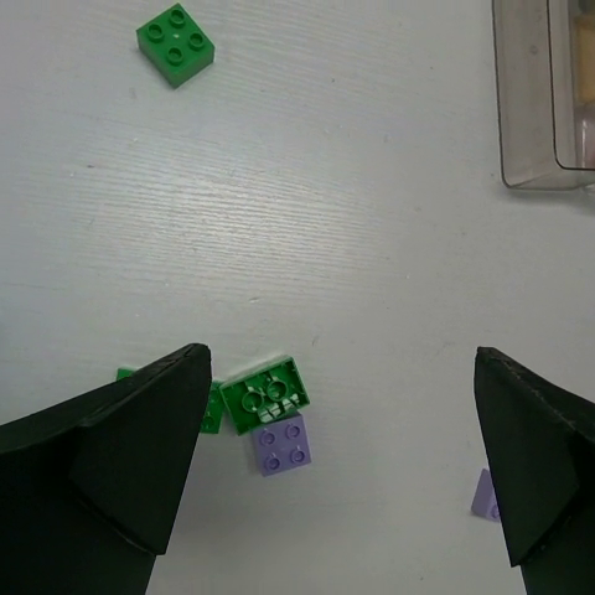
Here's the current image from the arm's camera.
Would a coin placed midway between the lilac brick at (280, 440) and the green lego at (172, 40) be on the right of the green lego at (172, 40) in the photo?
Yes
If the arm reached for the image centre instead of the green lego at (172, 40), which way would it be off from the green lego at (172, 40), left or right?
Right
